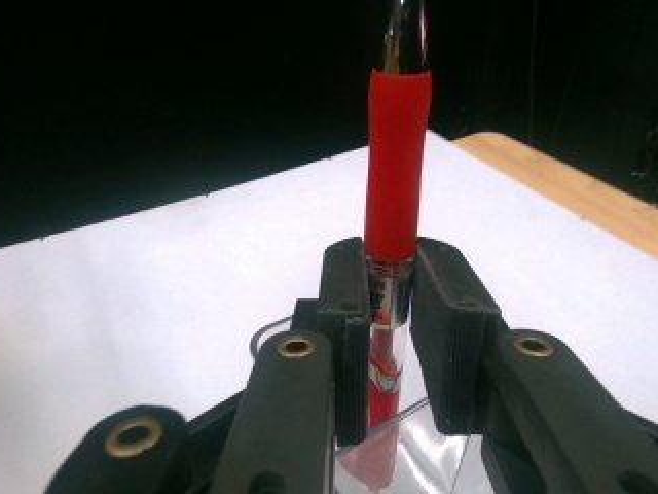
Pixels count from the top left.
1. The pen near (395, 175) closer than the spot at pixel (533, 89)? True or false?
true
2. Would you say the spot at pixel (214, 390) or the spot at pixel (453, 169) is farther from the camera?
the spot at pixel (453, 169)
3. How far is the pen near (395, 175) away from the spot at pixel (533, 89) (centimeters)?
147.5 cm
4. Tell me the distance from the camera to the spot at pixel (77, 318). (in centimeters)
28.9 cm
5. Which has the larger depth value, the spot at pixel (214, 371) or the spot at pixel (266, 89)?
the spot at pixel (266, 89)
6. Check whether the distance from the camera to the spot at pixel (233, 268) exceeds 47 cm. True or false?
false
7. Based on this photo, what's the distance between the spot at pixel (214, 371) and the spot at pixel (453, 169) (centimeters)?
29.6 cm
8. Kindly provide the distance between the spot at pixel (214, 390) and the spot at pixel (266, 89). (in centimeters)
81.1 cm
